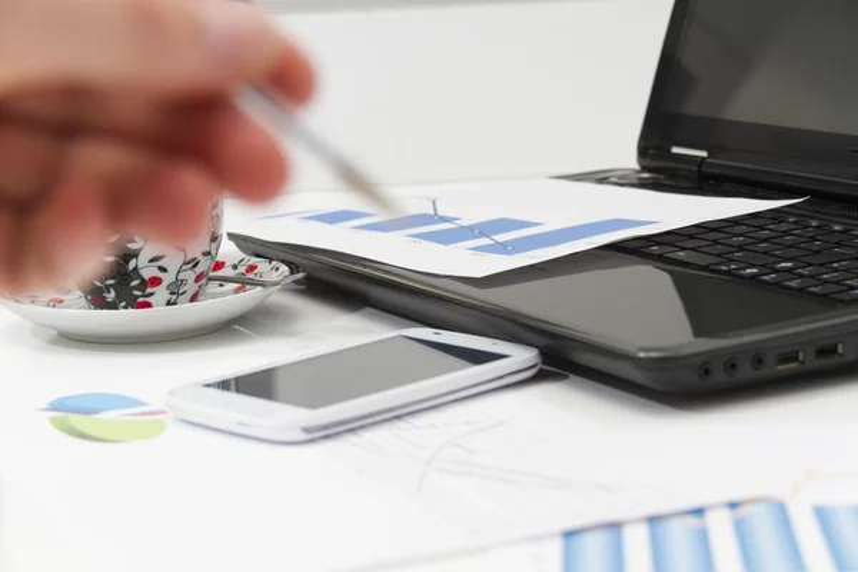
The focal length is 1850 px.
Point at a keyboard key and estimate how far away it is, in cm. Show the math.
Position in the image: (694, 258)
Endpoints: (665, 255), (722, 260)
Size in the image = √((722 - 665)² + (260 - 255)²) = 57 px
Real size ≈ 2.4 cm
Depth = focal length · real size / size in the image = 1850 · 2.4 / 57 = 77.9 cm
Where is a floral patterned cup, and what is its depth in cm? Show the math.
Position in the image: (156, 270)
Endpoints: (85, 299), (220, 240)
Size in the image = √((220 - 85)² + (299 - 240)²) = 147 px
Real size ≈ 6.2 cm
Depth = focal length · real size / size in the image = 1850 · 6.2 / 147 = 78.0 cm
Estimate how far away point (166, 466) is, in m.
0.628
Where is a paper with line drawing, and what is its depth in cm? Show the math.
Position in the image: (491, 222)
Endpoints: (238, 230), (795, 200)
Size in the image = √((795 - 238)² + (230 - 200)²) = 558 px
Real size ≈ 25.4 cm
Depth = focal length · real size / size in the image = 1850 · 25.4 / 558 = 84.2 cm
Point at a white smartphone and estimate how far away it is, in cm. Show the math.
Position in the image: (355, 385)
Endpoints: (175, 413), (538, 353)
Size in the image = √((538 - 175)² + (413 - 353)²) = 368 px
Real size ≈ 13.4 cm
Depth = focal length · real size / size in the image = 1850 · 13.4 / 368 = 67.4 cm
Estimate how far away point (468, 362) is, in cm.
69.1
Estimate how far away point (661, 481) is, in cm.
59.6
